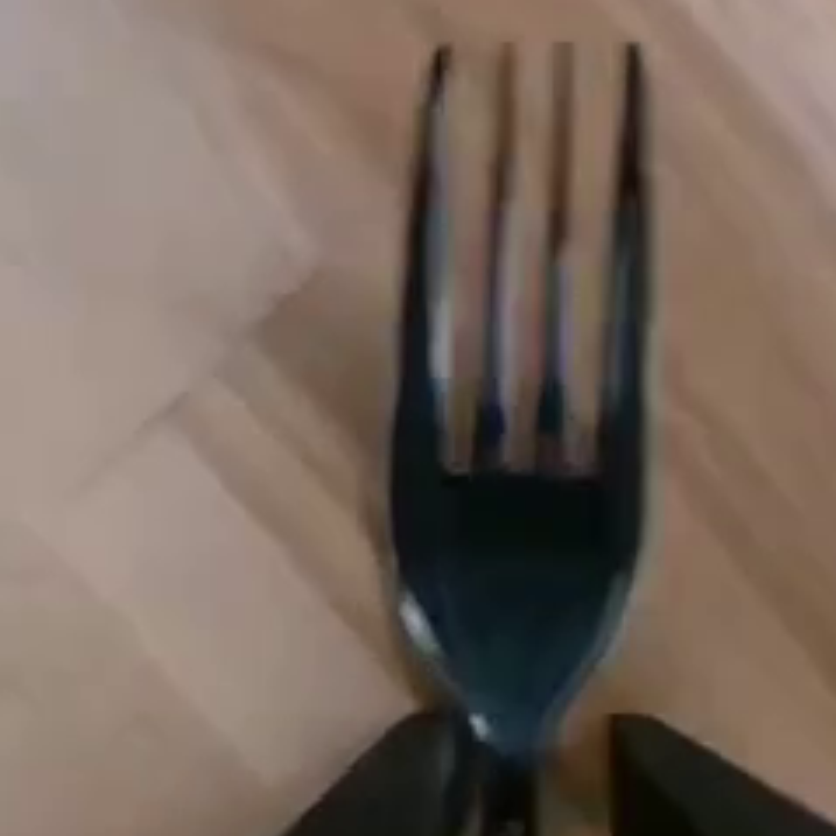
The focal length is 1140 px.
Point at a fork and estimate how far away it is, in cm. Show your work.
Pixel: (508, 536)
Opposite edges: (400, 613), (621, 619)
Span in the image = √((621 − 400)² + (619 − 613)²) = 221 px
Actual span ≈ 1.8 cm
Distance from the camera = focal length × actual span / span in the image = 1140 × 1.8 / 221 = 9.3 cm
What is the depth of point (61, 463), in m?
0.101
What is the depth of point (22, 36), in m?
0.096
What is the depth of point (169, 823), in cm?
10.5
